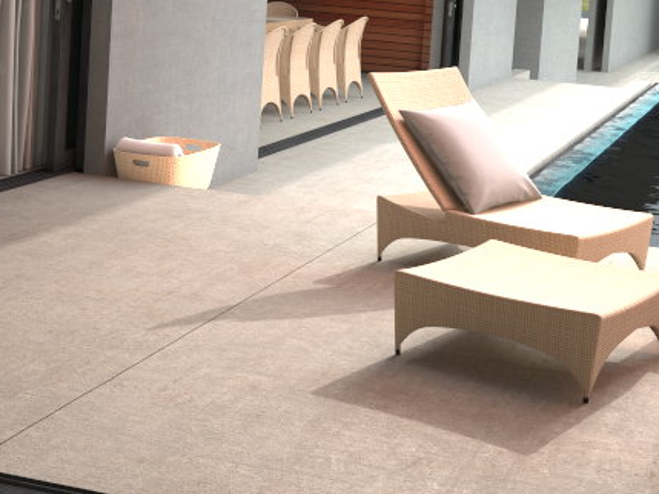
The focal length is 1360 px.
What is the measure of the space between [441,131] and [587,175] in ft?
15.6

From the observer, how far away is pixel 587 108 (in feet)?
47.9

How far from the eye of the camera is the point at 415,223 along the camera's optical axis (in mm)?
5913

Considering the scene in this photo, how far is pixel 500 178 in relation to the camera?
5962mm

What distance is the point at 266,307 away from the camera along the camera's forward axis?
208 inches

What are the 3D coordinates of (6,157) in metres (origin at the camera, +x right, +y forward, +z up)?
(-1.71, 7.34, 0.49)

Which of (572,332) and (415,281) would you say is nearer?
(572,332)

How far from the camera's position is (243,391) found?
14.3 ft

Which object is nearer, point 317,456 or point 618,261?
point 317,456

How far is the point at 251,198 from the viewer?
726 cm

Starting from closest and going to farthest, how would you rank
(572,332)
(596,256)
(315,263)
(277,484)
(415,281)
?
(277,484) < (572,332) < (415,281) < (596,256) < (315,263)

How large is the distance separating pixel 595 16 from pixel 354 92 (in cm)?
1257

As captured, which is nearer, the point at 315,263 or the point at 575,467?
the point at 575,467

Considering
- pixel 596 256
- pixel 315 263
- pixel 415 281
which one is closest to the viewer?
pixel 415 281

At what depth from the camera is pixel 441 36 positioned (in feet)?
50.0

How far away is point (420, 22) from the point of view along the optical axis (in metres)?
19.9

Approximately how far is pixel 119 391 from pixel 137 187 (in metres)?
3.19

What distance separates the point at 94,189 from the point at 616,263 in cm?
277

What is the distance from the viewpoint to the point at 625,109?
14763 millimetres

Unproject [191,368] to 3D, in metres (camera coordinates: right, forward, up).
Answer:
(-0.44, 4.53, -0.39)

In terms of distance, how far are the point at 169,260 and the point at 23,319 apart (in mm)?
1038

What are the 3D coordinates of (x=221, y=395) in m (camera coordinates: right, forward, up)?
(-0.33, 4.31, -0.45)

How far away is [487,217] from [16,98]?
9.54 ft
